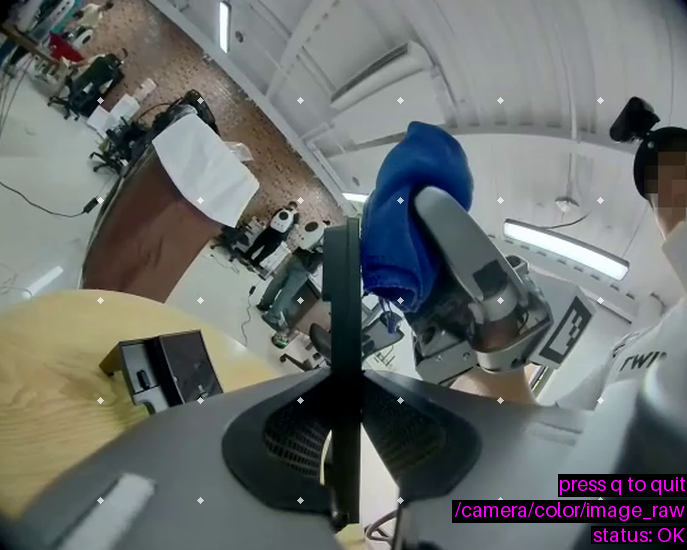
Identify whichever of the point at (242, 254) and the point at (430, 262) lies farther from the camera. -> The point at (242, 254)
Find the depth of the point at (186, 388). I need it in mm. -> 163 mm
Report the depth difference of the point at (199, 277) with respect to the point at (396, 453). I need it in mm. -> 1820 mm
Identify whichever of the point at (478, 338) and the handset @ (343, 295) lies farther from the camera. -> The point at (478, 338)
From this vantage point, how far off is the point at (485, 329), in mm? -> 120 mm
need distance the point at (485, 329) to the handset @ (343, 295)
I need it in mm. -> 112 mm
